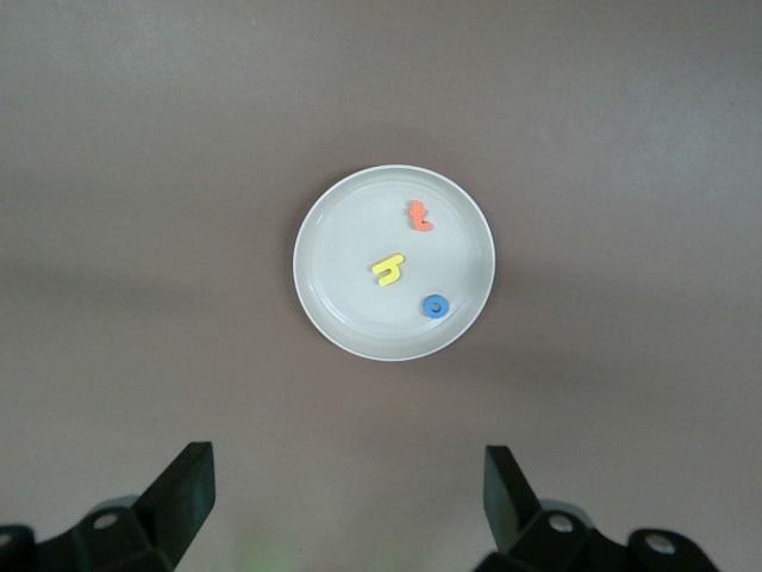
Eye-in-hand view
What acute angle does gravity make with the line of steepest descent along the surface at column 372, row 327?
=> 71°
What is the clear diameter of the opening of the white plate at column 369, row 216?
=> 19 cm
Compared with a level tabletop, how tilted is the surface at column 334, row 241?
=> 10°
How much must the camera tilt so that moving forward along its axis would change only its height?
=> 17°
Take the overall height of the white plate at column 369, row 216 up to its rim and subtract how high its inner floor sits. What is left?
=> 2 cm
